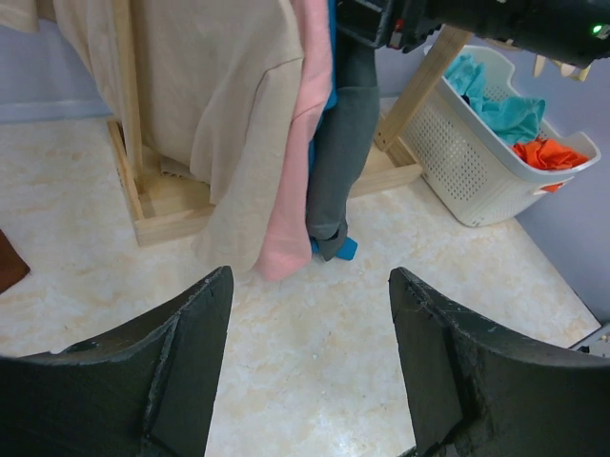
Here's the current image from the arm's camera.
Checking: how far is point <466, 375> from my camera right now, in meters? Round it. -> 0.08 meters
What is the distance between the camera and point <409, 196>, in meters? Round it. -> 0.80 meters
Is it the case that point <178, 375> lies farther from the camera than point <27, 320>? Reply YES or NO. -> NO
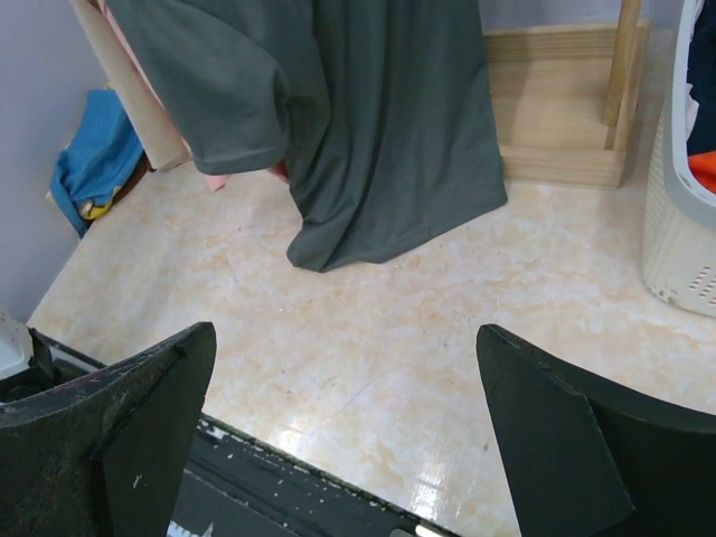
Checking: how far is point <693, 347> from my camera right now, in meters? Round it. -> 0.43 meters
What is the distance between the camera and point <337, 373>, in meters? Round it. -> 0.54 meters
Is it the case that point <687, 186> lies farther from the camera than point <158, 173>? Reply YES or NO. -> NO
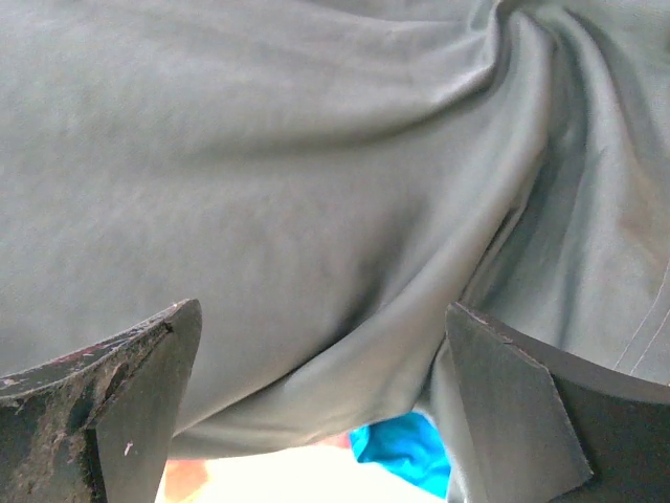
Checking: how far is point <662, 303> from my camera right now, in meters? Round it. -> 0.18 meters
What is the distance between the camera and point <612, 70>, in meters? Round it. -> 0.23 meters
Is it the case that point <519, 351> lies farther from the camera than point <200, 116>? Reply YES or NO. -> NO
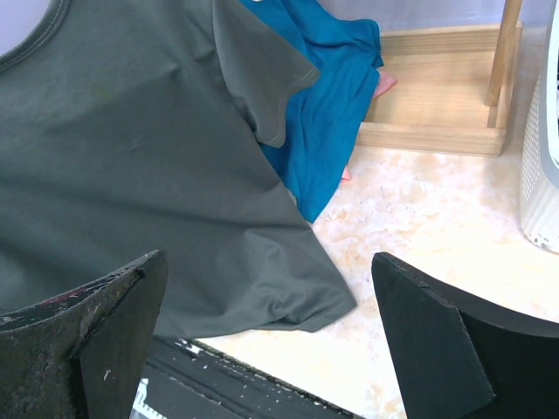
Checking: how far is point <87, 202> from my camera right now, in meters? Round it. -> 0.35 meters
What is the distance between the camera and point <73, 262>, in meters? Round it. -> 0.36 meters
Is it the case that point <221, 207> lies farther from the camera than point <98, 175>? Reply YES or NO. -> YES
